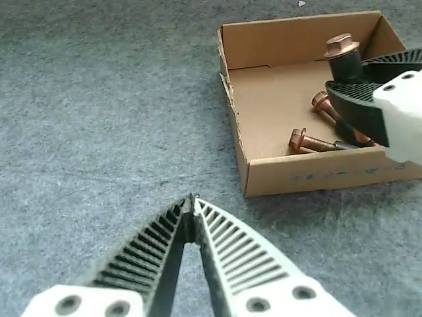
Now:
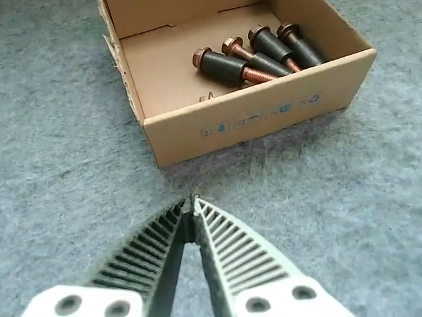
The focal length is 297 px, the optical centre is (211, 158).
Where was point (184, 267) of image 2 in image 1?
hidden
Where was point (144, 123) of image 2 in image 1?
[251, 163]
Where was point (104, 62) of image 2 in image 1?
[207, 89]
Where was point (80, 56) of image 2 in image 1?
[186, 79]
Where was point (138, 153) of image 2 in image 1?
[227, 179]
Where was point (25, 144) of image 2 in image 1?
[134, 150]
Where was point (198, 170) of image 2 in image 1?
[277, 206]
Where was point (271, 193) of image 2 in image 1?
[342, 244]
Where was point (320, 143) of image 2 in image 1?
[396, 208]
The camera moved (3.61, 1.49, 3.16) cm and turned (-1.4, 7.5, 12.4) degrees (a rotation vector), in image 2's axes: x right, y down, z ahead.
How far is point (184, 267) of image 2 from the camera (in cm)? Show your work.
In image 1: hidden, so can't triangulate
Estimated depth ≈ 17.2 cm
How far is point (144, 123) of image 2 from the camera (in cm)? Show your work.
In image 1: (251, 163)
Lens distortion: small
With the camera's turn undone = (251, 163) rotated by (1.4, -7.5, -12.4) degrees = (212, 151)
Parallax in x = 212 - 144 = 68 px
Pixels from centre = 212 - 211 = 1 px
Depth = (focal length × move right - pixels from centre × move ahead) / parallax = (297 × 3.61 - 1 × 3.16) / 68 = (1072.17 - 3.16) / 68 = 1069.01 / 68 = 15.7 cm
